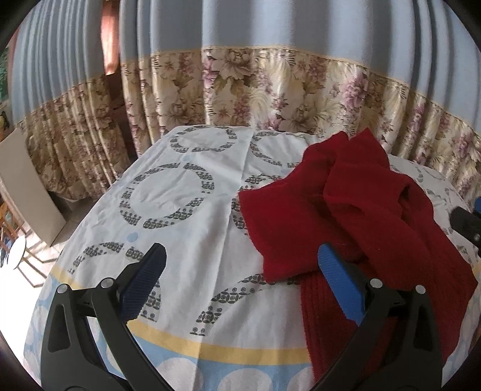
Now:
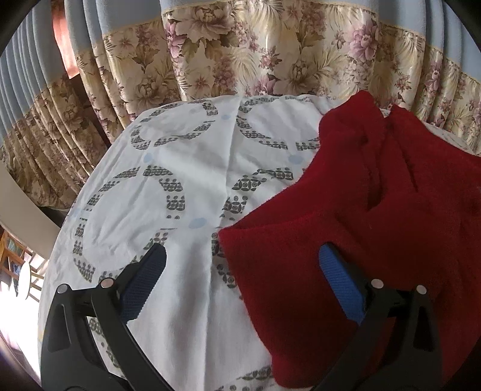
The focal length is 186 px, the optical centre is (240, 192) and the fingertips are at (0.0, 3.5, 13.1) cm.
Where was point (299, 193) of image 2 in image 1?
[283, 182]
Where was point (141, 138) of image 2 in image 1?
[179, 144]
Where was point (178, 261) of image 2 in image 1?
[209, 210]
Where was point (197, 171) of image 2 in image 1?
[222, 170]
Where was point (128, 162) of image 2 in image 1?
[170, 159]
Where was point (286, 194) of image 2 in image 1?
[276, 182]
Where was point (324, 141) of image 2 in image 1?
[303, 161]
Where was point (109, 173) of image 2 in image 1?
[153, 163]
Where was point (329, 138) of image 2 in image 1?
[307, 159]
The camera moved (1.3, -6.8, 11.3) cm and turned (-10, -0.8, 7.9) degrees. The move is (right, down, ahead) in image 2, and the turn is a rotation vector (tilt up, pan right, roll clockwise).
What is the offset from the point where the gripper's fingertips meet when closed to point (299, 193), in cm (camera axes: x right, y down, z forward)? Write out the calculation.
Same point in image 1: (283, 182)
Lens distortion: small
Corrected for the turn = (283, 182) rotated by (10, 0.8, -7.9) degrees = (283, 143)
Disparity in y = 143 - 193 = -50 px
Pixels from centre = 143 - 192 = -49 px
Depth = (focal length * move down - pixels from centre * move ahead) / disparity = (186 * (-6.8) - (-49) * 11.3) / (-50) = (-1264.8 - (-553.7)) / (-50) = -711.1 / (-50) = 14.2 cm
Right of the camera: about 4.7 cm
Down from the camera: about 0.1 cm
From the fingertips = (right, down, depth) - fingertips = (4.7, 0.1, 14.2) - (0.0, 3.5, 13.1) = (4.7, -3.4, 1.1) cm
Between the fingers? no
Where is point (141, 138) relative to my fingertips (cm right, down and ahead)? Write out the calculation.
Same point in image 1: (179, 144)
Lens distortion: too large to triangulate
Estimated depth: about 27.6 cm
Right of the camera: about -17.0 cm
Down from the camera: about -9.3 cm
From the fingertips = (right, down, depth) - fingertips = (-17.0, -9.3, 27.6) - (0.0, 3.5, 13.1) = (-17.0, -12.8, 14.5) cm
Between the fingers? no
